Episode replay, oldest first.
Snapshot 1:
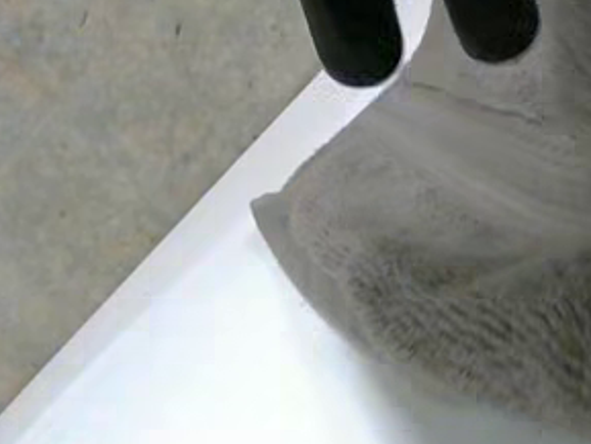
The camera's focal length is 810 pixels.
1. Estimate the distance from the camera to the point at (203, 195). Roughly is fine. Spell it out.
Twenty-five inches.
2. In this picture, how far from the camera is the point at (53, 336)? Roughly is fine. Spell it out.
Twenty-five inches.
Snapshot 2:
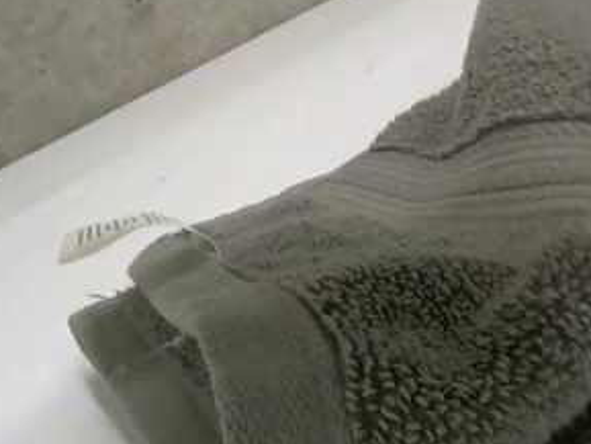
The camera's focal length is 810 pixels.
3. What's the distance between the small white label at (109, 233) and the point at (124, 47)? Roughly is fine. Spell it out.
Fourteen inches.
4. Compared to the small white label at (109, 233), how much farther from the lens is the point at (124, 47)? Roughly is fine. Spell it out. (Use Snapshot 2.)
Twelve inches.
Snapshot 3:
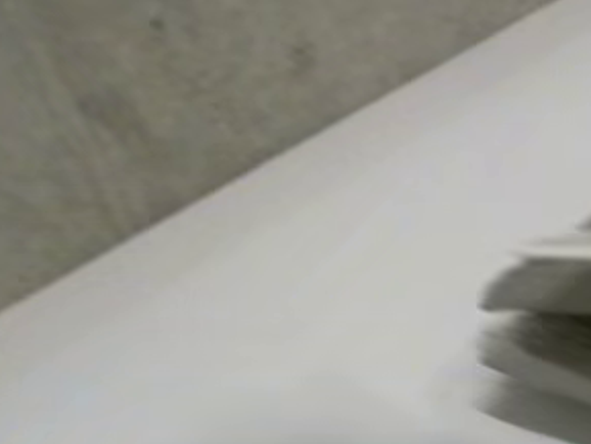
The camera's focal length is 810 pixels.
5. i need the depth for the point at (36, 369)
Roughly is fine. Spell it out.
Twenty inches.
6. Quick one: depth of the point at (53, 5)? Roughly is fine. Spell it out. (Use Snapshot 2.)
Twenty-seven inches.
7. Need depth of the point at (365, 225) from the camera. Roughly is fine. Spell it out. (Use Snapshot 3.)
Twenty inches.
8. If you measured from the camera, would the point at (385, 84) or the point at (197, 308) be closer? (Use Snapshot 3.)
The point at (197, 308).
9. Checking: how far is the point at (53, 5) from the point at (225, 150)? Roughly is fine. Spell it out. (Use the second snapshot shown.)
Eleven inches.
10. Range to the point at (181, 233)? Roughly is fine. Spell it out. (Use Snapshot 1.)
Twenty-four inches.
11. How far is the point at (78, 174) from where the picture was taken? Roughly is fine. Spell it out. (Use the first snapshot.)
Twenty-four inches.
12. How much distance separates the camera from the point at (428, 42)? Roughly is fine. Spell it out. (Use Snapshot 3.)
Thirty-two inches.
